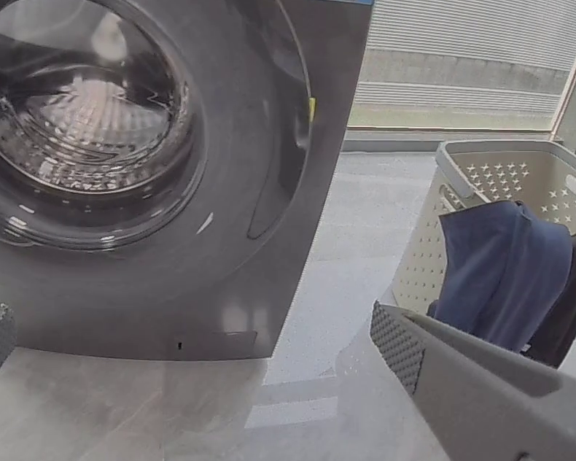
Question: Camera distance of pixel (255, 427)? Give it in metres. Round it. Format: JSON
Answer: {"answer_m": 0.62}

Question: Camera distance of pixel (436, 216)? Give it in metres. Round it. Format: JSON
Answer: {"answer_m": 0.70}

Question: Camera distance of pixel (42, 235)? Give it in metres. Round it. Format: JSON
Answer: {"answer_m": 0.40}

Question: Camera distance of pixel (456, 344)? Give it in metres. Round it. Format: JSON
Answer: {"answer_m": 0.09}

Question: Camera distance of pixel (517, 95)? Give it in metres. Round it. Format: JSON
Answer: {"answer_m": 1.51}

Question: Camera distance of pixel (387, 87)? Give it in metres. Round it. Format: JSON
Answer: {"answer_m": 1.30}

